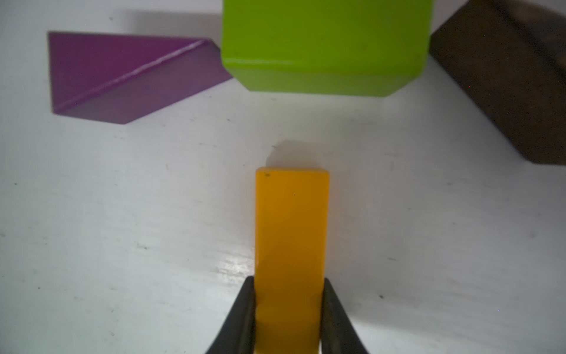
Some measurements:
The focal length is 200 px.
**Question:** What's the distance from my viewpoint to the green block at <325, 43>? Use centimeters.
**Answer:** 5.8 centimeters.

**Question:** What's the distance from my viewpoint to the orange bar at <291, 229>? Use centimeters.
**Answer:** 7.7 centimeters.

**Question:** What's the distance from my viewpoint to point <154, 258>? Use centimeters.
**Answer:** 10.3 centimeters.

